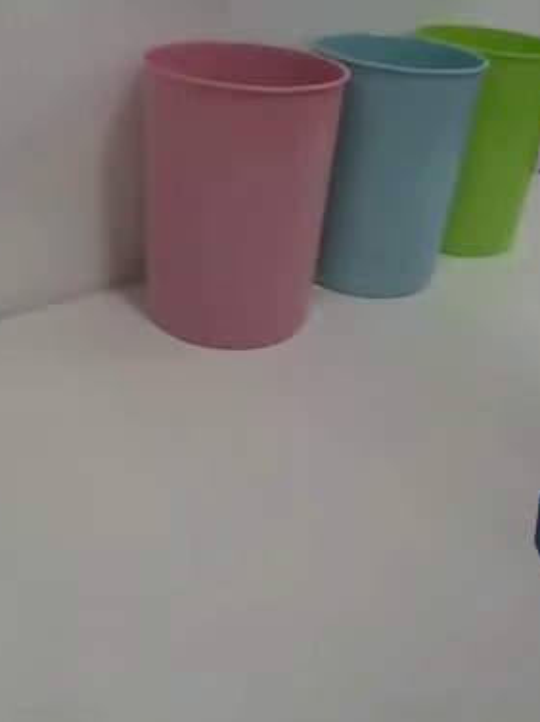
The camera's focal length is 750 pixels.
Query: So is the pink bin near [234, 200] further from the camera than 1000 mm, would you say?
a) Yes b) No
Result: b)
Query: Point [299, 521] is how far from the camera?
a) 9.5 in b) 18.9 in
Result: b)
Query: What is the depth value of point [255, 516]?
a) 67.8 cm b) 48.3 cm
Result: b)
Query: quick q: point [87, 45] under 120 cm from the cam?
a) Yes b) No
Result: a)
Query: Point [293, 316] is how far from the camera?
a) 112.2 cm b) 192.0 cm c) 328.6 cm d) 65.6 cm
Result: d)
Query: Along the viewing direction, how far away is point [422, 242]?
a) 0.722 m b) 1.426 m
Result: a)
